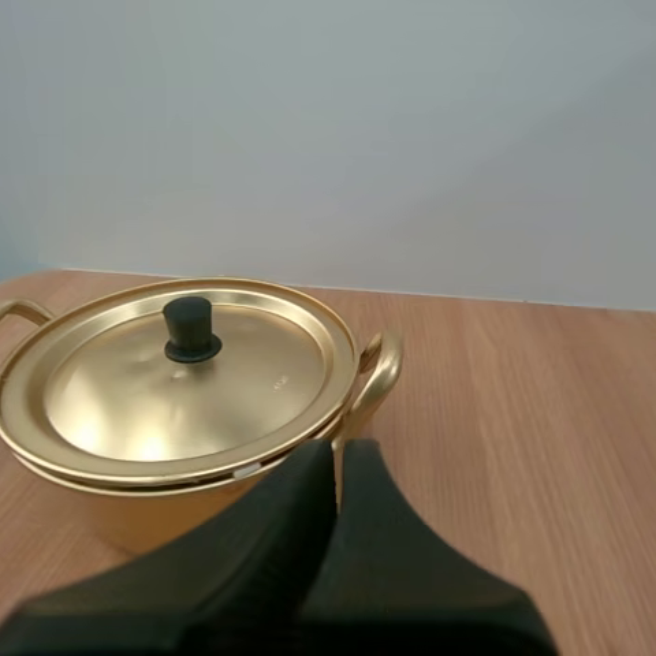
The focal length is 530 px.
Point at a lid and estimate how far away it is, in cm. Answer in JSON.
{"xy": [176, 381], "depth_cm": 22.7}
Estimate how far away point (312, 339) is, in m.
0.277
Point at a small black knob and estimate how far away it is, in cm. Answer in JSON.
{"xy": [192, 342], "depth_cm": 23.5}
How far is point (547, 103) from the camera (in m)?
0.413
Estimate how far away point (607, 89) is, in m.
0.406
